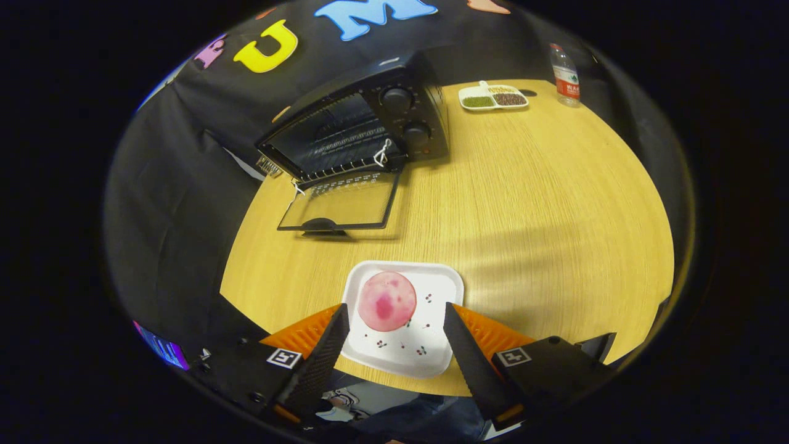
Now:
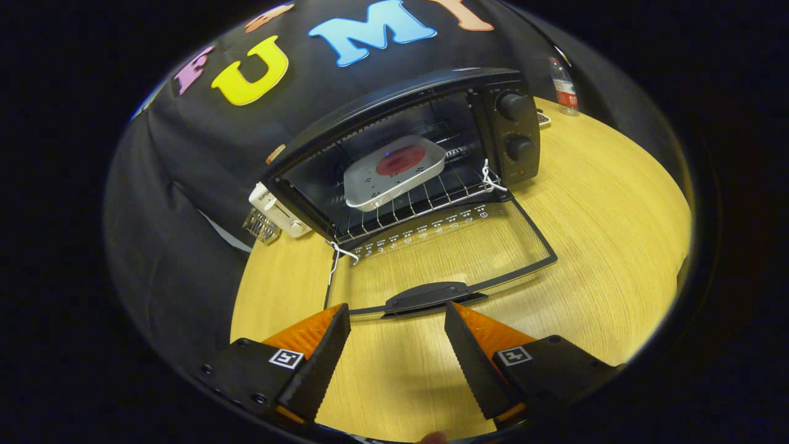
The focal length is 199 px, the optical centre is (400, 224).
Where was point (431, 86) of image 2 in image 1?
moved
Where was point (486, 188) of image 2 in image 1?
moved
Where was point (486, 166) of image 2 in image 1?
moved
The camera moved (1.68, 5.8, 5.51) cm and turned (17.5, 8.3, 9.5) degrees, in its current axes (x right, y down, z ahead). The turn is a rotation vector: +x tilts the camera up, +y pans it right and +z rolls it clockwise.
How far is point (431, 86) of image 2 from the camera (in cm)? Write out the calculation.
Match in image 1: it moved, so can't triangulate
Depth ≈ 13.7 cm
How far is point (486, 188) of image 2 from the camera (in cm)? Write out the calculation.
Match in image 1: it moved, so can't triangulate
Depth ≈ 21.9 cm
